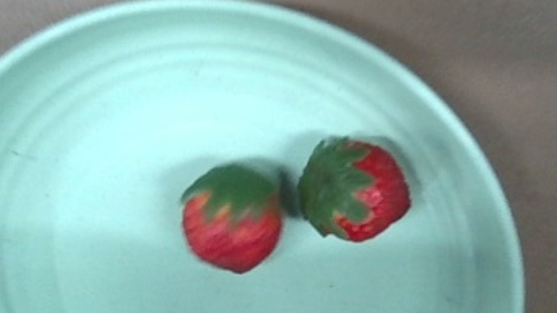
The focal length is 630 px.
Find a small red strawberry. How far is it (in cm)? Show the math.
Pixel: (353, 190)
Edges: (301, 178), (409, 202)
Apparent size = √((409 - 301)² + (202 - 178)²) = 111 px
True size ≈ 3.3 cm
Distance = focal length · true size / apparent size = 630 · 3.3 / 111 = 18.7 cm
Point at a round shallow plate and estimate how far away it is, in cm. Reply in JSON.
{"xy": [51, 274], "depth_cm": 22.1}
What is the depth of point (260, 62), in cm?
18.9
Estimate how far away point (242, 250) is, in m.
0.19
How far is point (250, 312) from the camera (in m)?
0.22
